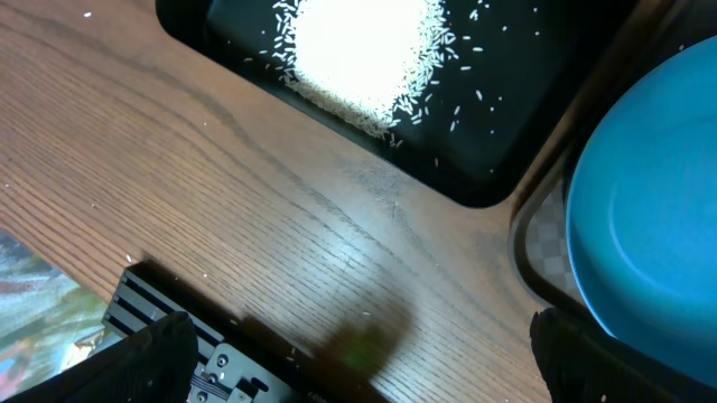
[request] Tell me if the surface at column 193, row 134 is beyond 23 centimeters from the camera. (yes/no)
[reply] yes
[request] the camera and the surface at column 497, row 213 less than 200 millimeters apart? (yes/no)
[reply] no
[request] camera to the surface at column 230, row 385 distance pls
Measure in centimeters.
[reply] approx. 28.4 centimeters
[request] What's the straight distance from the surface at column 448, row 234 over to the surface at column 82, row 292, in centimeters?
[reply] approx. 34.3 centimeters
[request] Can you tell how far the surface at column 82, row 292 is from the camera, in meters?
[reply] approx. 0.342 meters
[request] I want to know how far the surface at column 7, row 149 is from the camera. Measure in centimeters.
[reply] approx. 33.6 centimeters
